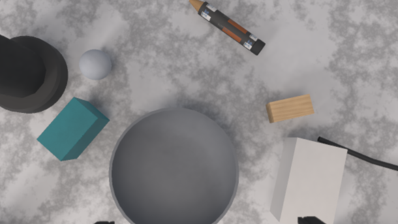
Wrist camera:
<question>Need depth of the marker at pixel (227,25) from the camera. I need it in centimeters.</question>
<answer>33.4 cm</answer>
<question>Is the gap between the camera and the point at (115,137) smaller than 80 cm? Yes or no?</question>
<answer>yes</answer>
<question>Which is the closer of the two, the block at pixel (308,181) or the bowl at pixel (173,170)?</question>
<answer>the block</answer>
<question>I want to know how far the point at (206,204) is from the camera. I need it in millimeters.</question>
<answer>318 mm</answer>
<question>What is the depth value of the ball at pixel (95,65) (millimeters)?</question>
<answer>317 mm</answer>
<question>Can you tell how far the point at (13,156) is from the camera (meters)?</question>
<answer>0.343 m</answer>
